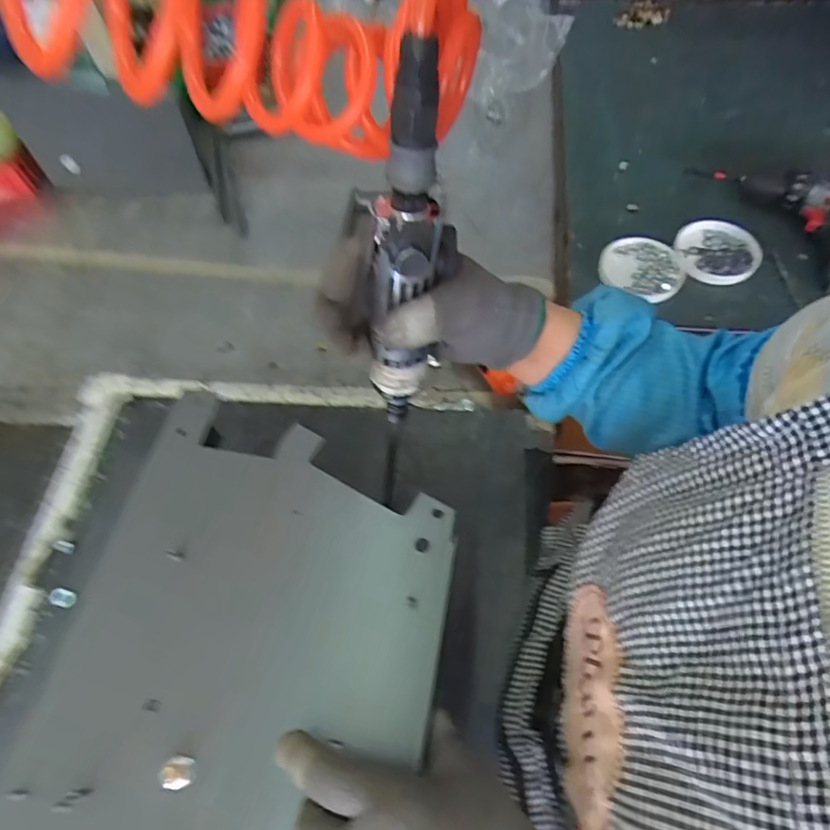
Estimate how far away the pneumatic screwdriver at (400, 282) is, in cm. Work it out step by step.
Edge pixels: (412, 35), (385, 505)
Physical span across the line of sight ≈ 28.3 cm
Span in pixels = √((412 - 385)² + (505 - 35)²) = 471 px
Focal length ≈ 530 px
Distance = focal length × physical span / span in pixels = 530 × 28.3 / 471 = 31.8 cm
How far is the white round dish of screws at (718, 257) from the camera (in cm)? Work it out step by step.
Edge pixels: (675, 252), (763, 252)
Physical span across the line of sight ≈ 11.8 cm
Span in pixels = 763 - 675 = 88 px
Distance = focal length × physical span / span in pixels = 530 × 11.8 / 88 = 71.1 cm
